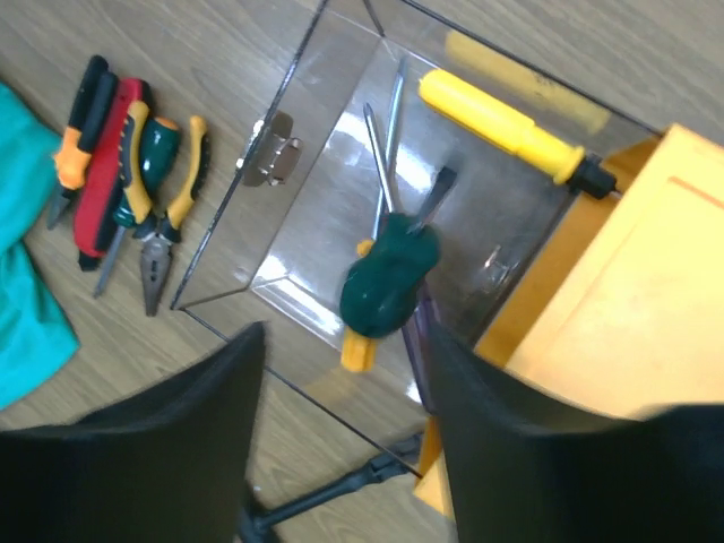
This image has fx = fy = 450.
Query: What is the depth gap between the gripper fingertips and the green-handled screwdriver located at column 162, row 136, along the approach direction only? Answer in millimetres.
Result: Looking down the gripper's axis, the fingertips are behind the green-handled screwdriver located at column 162, row 136 by 198 mm.
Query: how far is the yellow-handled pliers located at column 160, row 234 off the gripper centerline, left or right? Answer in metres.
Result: For the fingers to line up with the yellow-handled pliers located at column 160, row 234, the hand should shift 0.148 m to the left.
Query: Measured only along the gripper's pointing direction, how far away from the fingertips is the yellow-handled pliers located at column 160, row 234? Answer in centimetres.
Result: Only counting the approach direction, the yellow-handled pliers located at column 160, row 234 is forward of the fingertip plane by 15.9 cm.
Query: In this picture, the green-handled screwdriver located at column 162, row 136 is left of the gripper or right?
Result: The green-handled screwdriver located at column 162, row 136 is positioned to the gripper's left.
